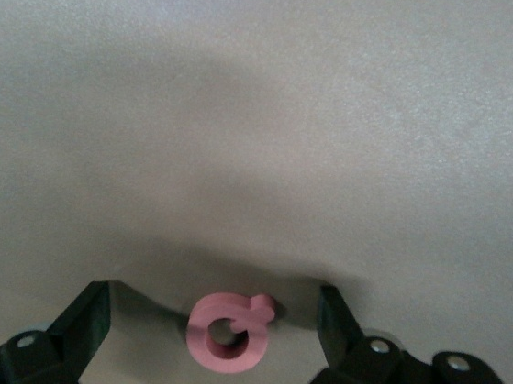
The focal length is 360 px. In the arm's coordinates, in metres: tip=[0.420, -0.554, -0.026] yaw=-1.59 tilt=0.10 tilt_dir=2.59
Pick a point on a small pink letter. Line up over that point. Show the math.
Small pink letter: pixel (227, 334)
Spot straight below the gripper: (214, 302)
Offset right in the picture ≈ 0.007 m
Offset up in the picture ≈ -0.005 m
Picture right, in the arm's axes = (cos(yaw), sin(yaw)) = (cos(-1.59), sin(-1.59)) = (-0.019, -1.000)
Picture up, in the arm's axes = (-sin(yaw), cos(yaw)) = (1.000, -0.019)
Move = offset right × picture right + offset up × picture up = 0.007 × (-0.019, -1.000) + (-0.005) × (1.000, -0.019) = (-0.005, -0.007) m
New position = tip + move = (0.420, -0.554) + (-0.005, -0.007) = (0.415, -0.561) m
Length of the move = √((-0.005)² + (-0.007)²) = 0.009 m
Lined up already (within 0.02 m)? 0.009 < 0.02, so yes
